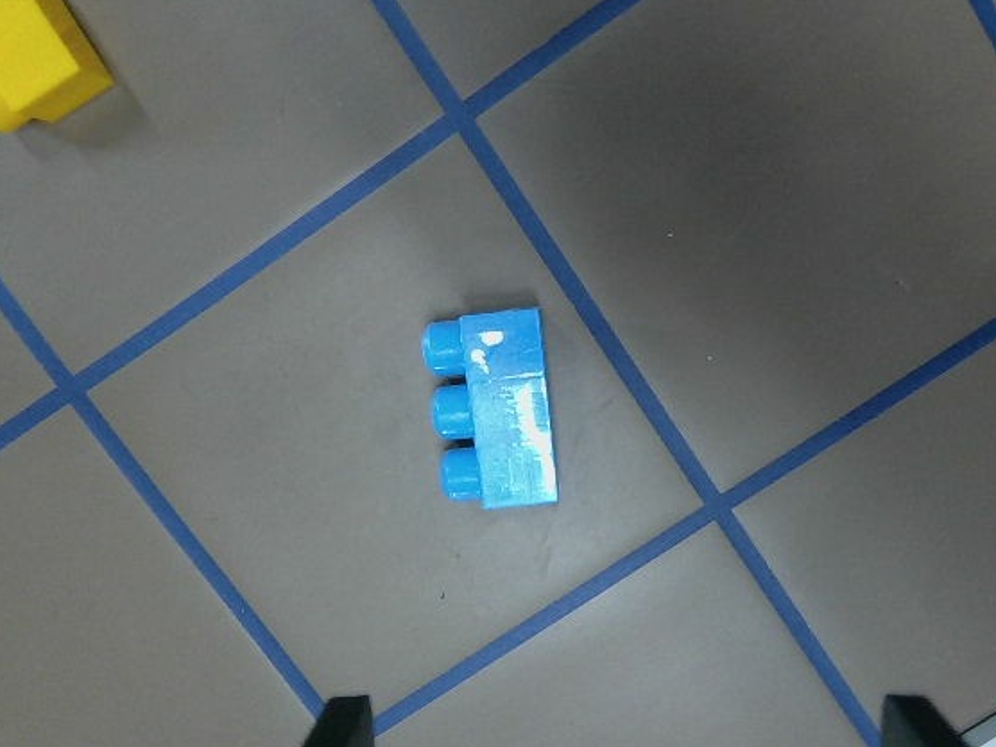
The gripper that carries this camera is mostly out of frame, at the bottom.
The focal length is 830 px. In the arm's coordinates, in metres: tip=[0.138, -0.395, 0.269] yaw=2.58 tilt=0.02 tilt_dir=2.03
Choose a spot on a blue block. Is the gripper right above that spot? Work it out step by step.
Blue block: at (500, 411)
Where the gripper would land: (586, 459)
Error right in the picture ≈ -0.041 m
Error up in the picture ≈ 0.031 m
Picture right, in the arm's axes = (cos(yaw), sin(yaw)) = (cos(2.58), sin(2.58)) = (-0.846, 0.533)
Picture up, in the arm's axes = (-sin(yaw), cos(yaw)) = (-0.533, -0.846)
Move = error right * picture right + error up * picture up = -0.041 * (-0.846, 0.533) + 0.031 * (-0.533, -0.846) = (0.018, -0.048) m
Target = tip + move = (0.138, -0.395) + (0.018, -0.048) = (0.156, -0.443) m
Length of the move = sqrt(0.018^2 + (-0.048)^2) = 0.051 m
Lined up (within 0.02 m)? 0.051 >= 0.02, so no
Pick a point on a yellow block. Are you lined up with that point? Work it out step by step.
Yellow block: at (47, 70)
Where the gripper would land: (586, 459)
Error right in the picture ≈ -0.238 m
Error up in the picture ≈ 0.188 m
Picture right, in the arm's axes = (cos(yaw), sin(yaw)) = (cos(2.58), sin(2.58)) = (-0.846, 0.533)
Picture up, in the arm's axes = (-sin(yaw), cos(yaw)) = (-0.533, -0.846)
Move = error right * picture right + error up * picture up = -0.238 * (-0.846, 0.533) + 0.188 * (-0.533, -0.846) = (0.101, -0.286) m
Target = tip + move = (0.138, -0.395) + (0.101, -0.286) = (0.239, -0.681) m
Length of the move = sqrt(0.101^2 + (-0.286)^2) = 0.303 m
Lined up (within 0.02 m)? 0.303 >= 0.02, so no
